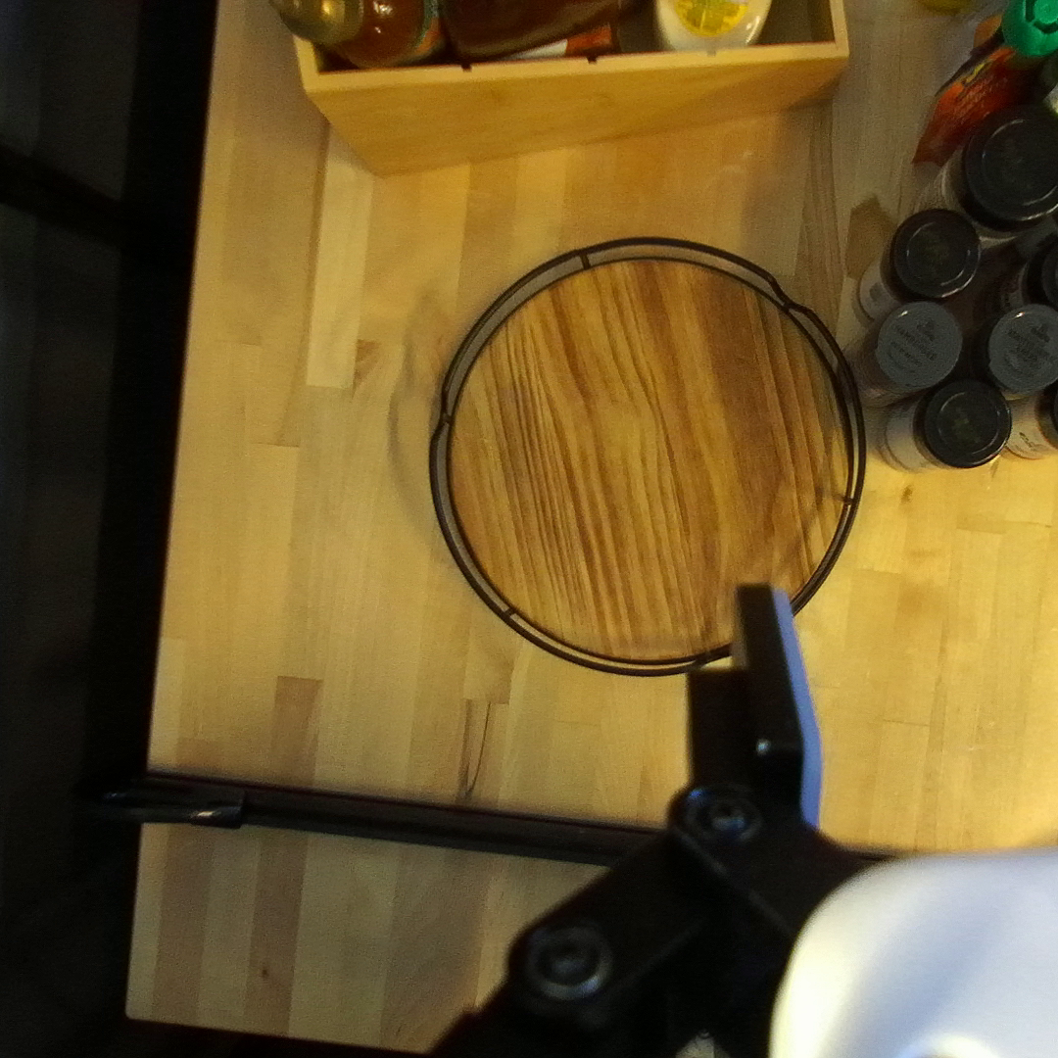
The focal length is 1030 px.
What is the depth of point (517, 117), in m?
0.55
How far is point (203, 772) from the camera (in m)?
0.63
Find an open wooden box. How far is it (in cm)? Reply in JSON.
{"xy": [576, 119], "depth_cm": 56.5}
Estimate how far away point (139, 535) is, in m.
0.80
